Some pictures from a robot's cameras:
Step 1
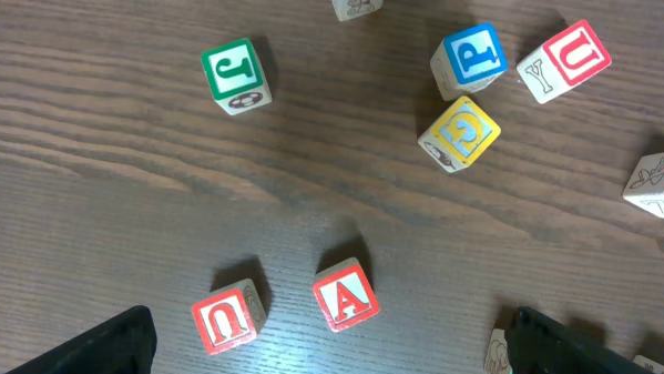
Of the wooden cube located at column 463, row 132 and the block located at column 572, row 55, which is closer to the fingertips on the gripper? the wooden cube
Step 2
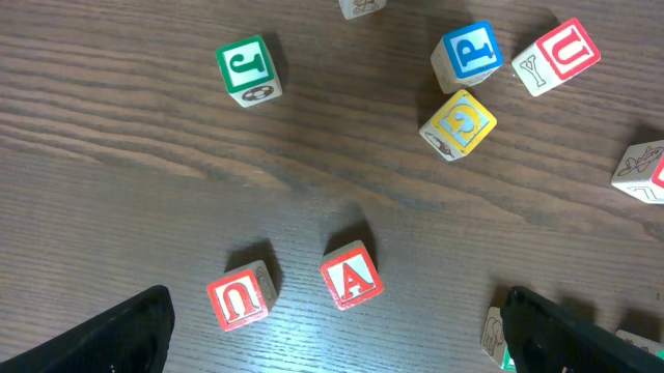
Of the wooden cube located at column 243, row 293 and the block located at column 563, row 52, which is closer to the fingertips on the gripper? the wooden cube
